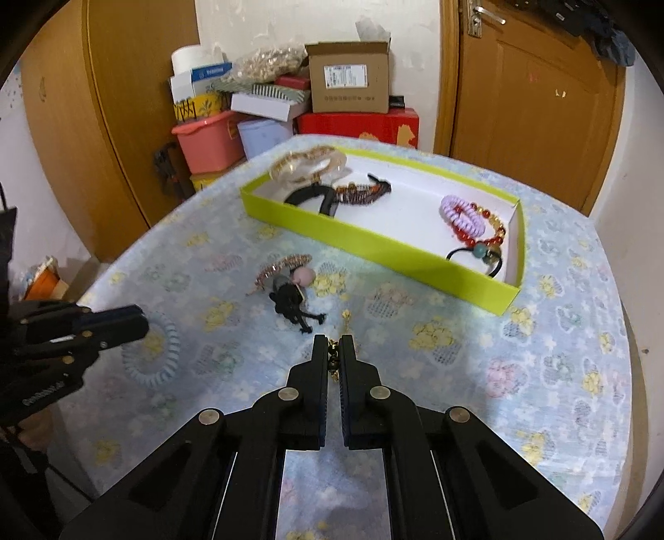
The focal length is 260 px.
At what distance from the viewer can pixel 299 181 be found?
27.4 cm

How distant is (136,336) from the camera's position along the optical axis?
0.442ft

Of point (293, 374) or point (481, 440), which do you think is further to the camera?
point (293, 374)

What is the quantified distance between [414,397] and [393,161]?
0.265 m

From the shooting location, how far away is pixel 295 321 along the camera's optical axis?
172 mm

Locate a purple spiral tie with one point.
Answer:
[463, 214]

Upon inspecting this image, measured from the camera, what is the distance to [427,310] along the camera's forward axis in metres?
0.176

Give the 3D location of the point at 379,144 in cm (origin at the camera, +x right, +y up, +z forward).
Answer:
(8.5, 23.6, 40.0)

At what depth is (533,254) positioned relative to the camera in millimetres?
206

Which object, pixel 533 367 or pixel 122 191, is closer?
pixel 533 367

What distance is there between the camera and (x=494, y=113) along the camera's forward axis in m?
0.632

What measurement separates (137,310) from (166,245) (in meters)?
0.135

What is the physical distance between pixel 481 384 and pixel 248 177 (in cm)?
37.1

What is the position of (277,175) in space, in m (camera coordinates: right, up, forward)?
(-0.059, 0.117, 0.267)

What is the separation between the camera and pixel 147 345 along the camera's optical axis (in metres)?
0.166

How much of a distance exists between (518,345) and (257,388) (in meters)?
0.185

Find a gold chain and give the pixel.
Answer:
[333,357]

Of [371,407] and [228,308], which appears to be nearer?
[371,407]

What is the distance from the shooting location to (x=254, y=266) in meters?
0.216
